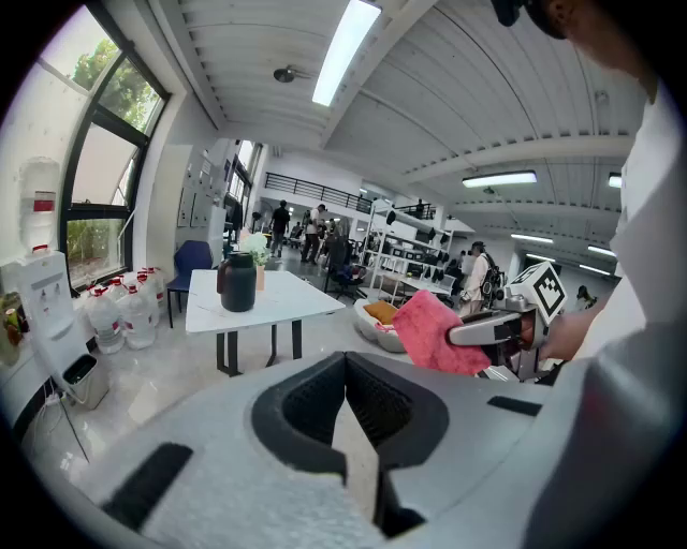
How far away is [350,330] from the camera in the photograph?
2076 mm

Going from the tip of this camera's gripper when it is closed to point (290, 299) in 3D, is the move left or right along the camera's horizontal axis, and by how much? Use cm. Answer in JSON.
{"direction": "left", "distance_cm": 27.3}

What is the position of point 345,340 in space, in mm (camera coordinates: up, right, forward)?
(-811, 21, 1851)

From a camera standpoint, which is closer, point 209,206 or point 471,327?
point 471,327

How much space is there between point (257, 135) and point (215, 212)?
1.597 metres

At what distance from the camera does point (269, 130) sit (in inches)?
85.51

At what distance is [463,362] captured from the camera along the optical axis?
0.175 meters

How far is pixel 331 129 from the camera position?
1982 millimetres

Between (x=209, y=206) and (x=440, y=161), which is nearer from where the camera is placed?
(x=209, y=206)

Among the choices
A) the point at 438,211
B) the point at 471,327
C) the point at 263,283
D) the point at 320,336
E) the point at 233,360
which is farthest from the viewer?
the point at 438,211

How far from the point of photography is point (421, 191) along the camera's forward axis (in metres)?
3.482

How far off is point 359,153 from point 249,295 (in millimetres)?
3344

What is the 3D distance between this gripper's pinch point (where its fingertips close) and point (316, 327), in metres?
2.013

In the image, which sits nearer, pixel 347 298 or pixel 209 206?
pixel 209 206

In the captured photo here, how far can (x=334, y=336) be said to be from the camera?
6.213ft

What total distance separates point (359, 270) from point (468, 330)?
3.062m

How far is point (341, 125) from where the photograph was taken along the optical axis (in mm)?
2051

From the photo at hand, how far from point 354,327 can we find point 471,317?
2073 millimetres

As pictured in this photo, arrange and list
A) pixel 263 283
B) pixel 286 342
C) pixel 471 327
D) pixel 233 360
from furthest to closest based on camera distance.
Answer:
1. pixel 286 342
2. pixel 263 283
3. pixel 233 360
4. pixel 471 327

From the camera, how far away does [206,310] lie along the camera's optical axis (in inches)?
19.15

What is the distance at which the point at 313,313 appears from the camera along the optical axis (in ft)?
2.288

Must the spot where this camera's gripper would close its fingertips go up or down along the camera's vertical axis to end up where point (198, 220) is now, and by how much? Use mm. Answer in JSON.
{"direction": "up", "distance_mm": 739}

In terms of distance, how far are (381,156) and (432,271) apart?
2.743 metres

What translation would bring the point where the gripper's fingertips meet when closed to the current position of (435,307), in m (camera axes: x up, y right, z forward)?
(0.005, 0.120, 0.096)

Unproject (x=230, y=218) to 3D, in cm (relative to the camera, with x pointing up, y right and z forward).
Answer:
(136.4, -280.8, 343.2)

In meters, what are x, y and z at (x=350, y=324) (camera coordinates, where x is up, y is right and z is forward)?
(-0.735, 0.101, 2.238)

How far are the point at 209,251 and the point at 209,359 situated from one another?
3.795 ft
